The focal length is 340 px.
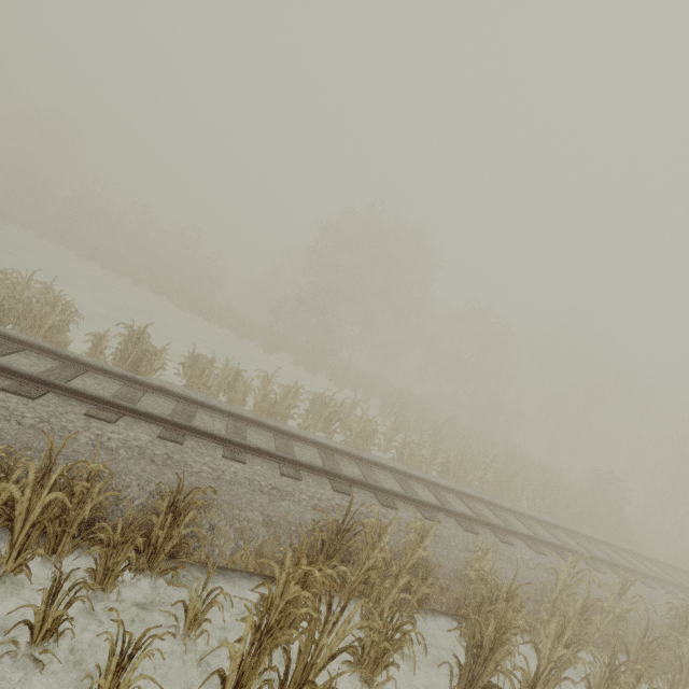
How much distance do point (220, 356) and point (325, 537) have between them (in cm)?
1566

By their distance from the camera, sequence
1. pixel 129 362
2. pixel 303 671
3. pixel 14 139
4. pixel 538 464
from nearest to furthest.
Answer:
pixel 303 671 < pixel 129 362 < pixel 538 464 < pixel 14 139

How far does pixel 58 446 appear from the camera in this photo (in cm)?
516

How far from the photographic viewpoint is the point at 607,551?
40.2ft

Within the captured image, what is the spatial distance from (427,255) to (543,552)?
29.0 metres

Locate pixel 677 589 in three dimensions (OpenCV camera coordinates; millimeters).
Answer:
(11380, 8365, 11766)

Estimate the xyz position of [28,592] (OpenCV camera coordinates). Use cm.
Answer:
(-369, 290, 403)

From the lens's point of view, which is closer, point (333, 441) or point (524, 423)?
point (333, 441)

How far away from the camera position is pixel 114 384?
24.9ft

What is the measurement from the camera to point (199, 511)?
5.30 m

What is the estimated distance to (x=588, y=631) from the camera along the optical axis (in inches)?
241

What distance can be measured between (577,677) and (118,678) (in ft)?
27.1

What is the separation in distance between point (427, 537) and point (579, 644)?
3.34 meters

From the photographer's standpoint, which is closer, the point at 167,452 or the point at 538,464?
the point at 167,452

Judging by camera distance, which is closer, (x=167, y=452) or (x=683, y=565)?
(x=167, y=452)

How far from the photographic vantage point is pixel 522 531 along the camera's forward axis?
34.3 feet

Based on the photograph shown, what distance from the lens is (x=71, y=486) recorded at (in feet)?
13.0

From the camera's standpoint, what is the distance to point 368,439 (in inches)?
505

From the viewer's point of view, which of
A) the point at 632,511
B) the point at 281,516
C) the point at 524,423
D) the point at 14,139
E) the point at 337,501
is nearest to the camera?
the point at 281,516
